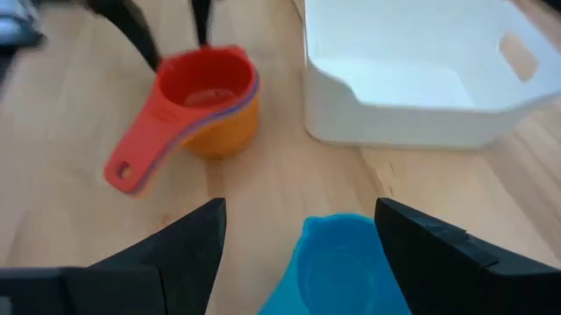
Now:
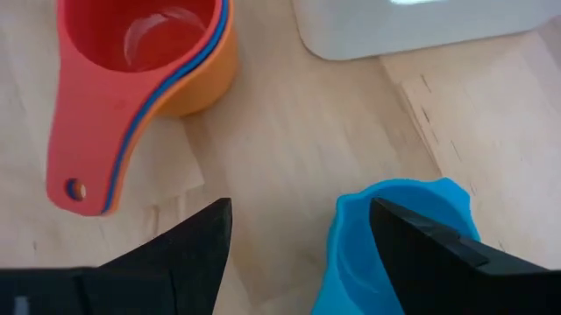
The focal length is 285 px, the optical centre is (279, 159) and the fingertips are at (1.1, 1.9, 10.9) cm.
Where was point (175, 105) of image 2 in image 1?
[207, 142]
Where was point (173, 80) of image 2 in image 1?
[212, 117]
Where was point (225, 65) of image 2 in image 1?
[247, 124]
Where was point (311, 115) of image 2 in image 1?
[302, 175]
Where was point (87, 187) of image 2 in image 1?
[131, 170]
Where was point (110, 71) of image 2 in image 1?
[175, 104]
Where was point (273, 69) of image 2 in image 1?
[280, 140]
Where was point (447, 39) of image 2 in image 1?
[410, 143]
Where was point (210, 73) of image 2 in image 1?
[237, 123]
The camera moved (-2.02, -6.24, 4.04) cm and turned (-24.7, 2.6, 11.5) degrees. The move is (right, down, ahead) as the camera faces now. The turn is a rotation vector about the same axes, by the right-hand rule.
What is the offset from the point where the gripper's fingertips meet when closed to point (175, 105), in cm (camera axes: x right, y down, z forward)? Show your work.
In image 1: (207, 142)
Lens distortion: small
With the camera's turn undone = (207, 142) rotated by (24.7, -2.6, -11.5) degrees = (168, 26)
Shift in y = 26 - 105 = -79 px
Pixels from centre = 26 - 159 = -133 px
Depth = (focal length * move down - pixels from centre * move ahead) / shift = (285 * (-6.24) - (-133) * 4.04) / (-79) = (-1778.4 - (-537.32)) / (-79) = -1241.08 / (-79) = 15.7 cm
Right of the camera = (x - centre x) * depth / focal length = (175 - 279) * 15.7 / 285 = -5.7 cm
Down from the camera = (y - centre y) * depth / focal length = (105 - 159) * 15.7 / 285 = -3.0 cm
Offset = (right, down, depth) - fingertips = (-5.7, -3.0, 15.7) - (1.1, 1.9, 10.9) = (-6.8, -4.9, 4.8) cm
Would the fingertips close on that exact spot? no
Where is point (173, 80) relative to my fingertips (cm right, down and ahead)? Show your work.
In image 1: (212, 117)
Lens distortion: small
With the camera's turn undone = (212, 117) rotated by (24.7, -2.6, -11.5) degrees = (163, -7)
Shift in y = -7 - 80 = -87 px
Pixels from centre = -7 - 159 = -166 px
Depth = (focal length * move down - pixels from centre * move ahead) / shift = (285 * (-6.24) - (-166) * 4.04) / (-87) = (-1778.4 - (-670.64)) / (-87) = -1107.76 / (-87) = 12.7 cm
Right of the camera = (x - centre x) * depth / focal length = (173 - 279) * 12.7 / 285 = -4.7 cm
Down from the camera = (y - centre y) * depth / focal length = (80 - 159) * 12.7 / 285 = -3.5 cm
Offset = (right, down, depth) - fingertips = (-4.7, -3.5, 12.7) - (1.1, 1.9, 10.9) = (-5.8, -5.4, 1.8) cm
Would the fingertips close on that exact spot? no
